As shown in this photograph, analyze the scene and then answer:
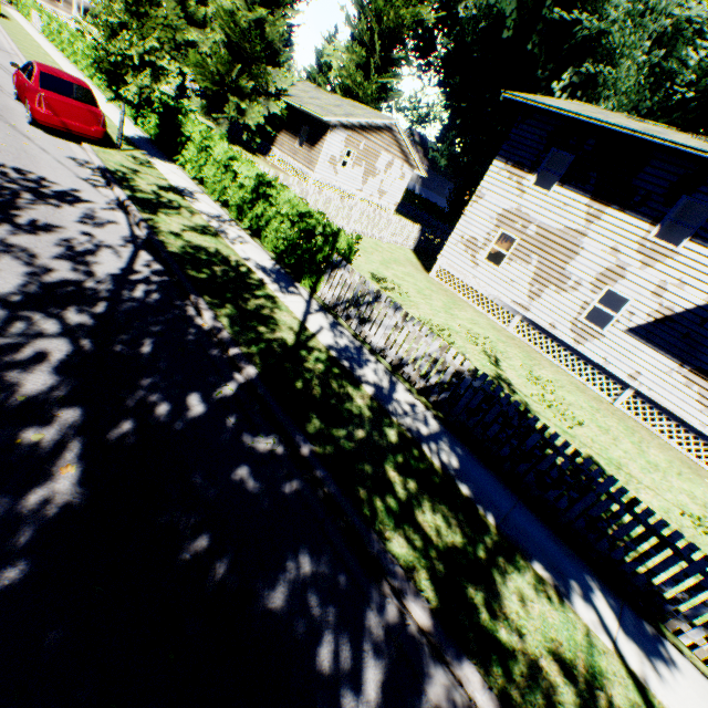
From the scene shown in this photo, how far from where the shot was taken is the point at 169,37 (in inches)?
430

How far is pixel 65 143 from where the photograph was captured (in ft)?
36.5

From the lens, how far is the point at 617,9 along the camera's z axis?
19.7 meters

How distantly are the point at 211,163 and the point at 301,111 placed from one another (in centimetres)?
1739

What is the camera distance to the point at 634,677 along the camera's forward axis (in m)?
4.17

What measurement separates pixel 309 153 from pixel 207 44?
1306 cm

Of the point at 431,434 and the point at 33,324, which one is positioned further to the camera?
the point at 431,434

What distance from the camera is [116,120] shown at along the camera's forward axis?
16438mm

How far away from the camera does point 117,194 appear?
945 centimetres

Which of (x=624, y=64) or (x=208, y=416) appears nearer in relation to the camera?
(x=208, y=416)

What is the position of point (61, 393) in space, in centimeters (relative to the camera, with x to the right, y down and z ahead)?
(-336, 45, 407)

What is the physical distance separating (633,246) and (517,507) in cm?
1230

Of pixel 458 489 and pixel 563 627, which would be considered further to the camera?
pixel 458 489

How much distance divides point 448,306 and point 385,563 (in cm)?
1266

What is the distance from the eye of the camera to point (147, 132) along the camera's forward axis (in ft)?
55.6

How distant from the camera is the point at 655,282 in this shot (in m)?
12.7

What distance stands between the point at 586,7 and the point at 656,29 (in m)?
4.58

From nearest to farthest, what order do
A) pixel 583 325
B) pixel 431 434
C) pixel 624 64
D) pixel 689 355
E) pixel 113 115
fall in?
1. pixel 431 434
2. pixel 689 355
3. pixel 583 325
4. pixel 113 115
5. pixel 624 64

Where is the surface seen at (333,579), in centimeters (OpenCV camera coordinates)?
(-21, 235, 370)

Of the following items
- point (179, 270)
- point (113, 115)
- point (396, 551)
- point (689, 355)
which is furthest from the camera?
point (113, 115)

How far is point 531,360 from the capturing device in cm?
1406

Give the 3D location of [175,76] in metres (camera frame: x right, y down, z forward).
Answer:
(-5.69, -8.82, 11.27)

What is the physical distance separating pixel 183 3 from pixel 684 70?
121 ft
